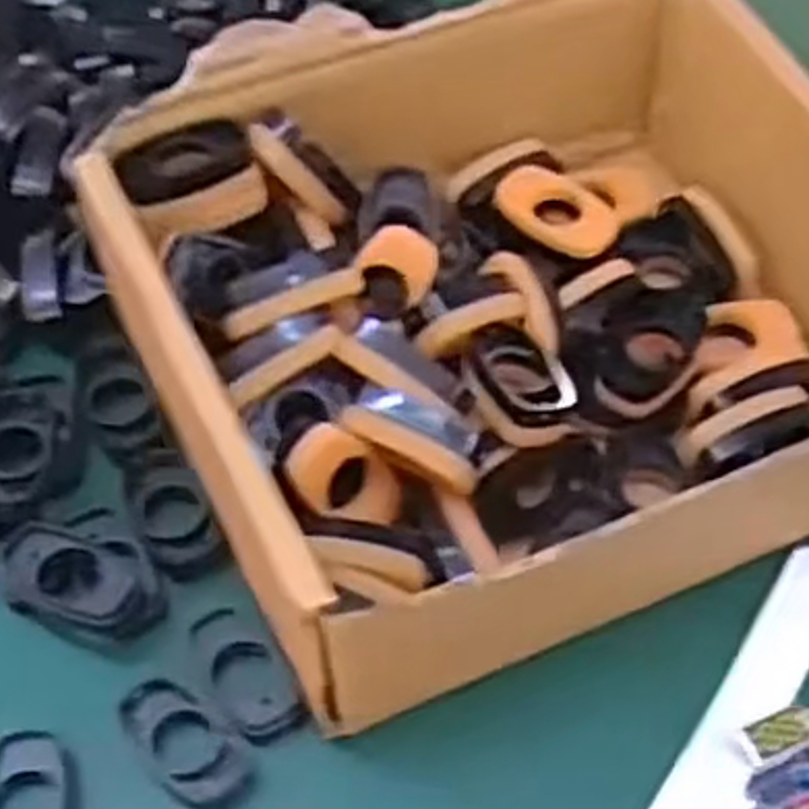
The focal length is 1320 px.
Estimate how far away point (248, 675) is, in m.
0.290
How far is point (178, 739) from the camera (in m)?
0.281
